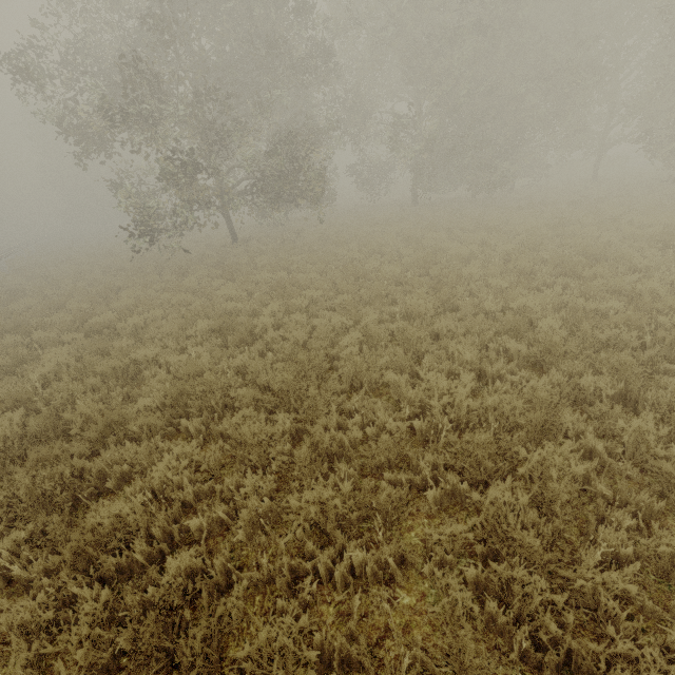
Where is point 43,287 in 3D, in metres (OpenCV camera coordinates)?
(-13.42, -2.29, 15.41)

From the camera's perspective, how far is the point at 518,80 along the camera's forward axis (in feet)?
62.2

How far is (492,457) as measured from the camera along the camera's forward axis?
3768 millimetres

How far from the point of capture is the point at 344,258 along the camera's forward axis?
1353cm

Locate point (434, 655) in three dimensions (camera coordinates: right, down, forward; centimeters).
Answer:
(75, 245, 261)

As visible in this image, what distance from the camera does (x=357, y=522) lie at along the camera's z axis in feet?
11.8

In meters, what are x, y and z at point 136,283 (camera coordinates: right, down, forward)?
(-8.59, -2.32, 14.42)

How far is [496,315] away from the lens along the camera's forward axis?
7.27 metres

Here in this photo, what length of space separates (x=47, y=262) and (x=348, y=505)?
32.5 m

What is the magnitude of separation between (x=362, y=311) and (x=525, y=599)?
19.2 feet

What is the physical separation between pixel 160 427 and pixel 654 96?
27.4 m

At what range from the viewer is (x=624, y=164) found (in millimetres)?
30625

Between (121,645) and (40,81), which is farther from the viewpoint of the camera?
(40,81)

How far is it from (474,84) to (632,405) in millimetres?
22760

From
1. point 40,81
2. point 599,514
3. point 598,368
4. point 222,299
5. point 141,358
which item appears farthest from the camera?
point 40,81

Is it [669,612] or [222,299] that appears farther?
[222,299]

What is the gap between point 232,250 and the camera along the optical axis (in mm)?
18438

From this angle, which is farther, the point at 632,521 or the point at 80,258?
the point at 80,258

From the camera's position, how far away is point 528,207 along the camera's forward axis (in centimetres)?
1838

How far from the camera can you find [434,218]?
2002cm

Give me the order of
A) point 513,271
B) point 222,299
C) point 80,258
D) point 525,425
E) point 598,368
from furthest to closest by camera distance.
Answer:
point 80,258
point 222,299
point 513,271
point 598,368
point 525,425

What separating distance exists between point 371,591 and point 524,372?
3978mm
